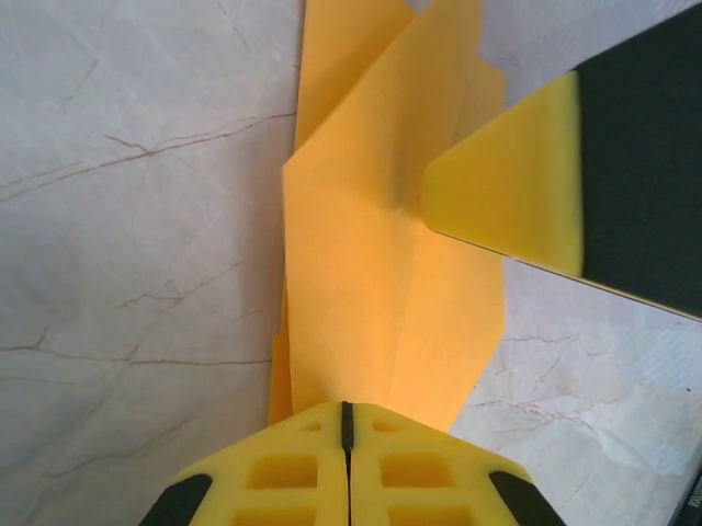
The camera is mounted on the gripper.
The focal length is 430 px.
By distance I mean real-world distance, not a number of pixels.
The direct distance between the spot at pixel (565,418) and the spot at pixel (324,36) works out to 18.4 cm.
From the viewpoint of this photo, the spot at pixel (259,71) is 9.8 cm away.
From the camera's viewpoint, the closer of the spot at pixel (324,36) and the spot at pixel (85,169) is the spot at pixel (85,169).
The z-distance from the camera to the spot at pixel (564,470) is 19.1 cm.
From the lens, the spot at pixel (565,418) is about 19.2 cm away.
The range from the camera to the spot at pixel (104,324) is 7.8 cm.
